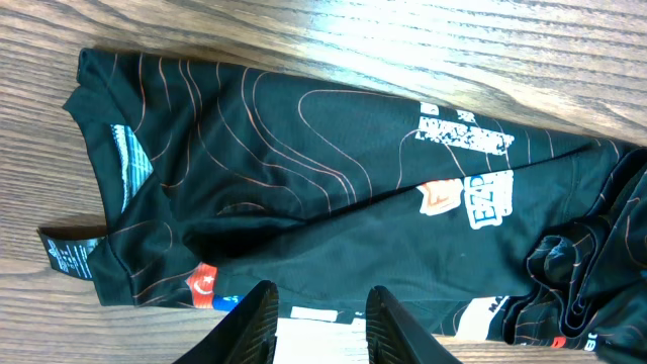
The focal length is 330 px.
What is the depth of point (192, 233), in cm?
17.4
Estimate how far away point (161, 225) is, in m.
0.18
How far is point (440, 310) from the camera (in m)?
0.23
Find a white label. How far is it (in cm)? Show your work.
Pixel: (488, 187)
Endpoints: (465, 203), (512, 196)
Size in the image = sqrt((512 - 465)**2 + (203 - 196)**2) = 48 px
Real size ~ 2.6 cm
Distance from the camera = focal length * real size / size in the image = 330 * 2.6 / 48 = 17.9 cm
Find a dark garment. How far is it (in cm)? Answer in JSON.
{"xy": [266, 168], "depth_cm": 16.7}
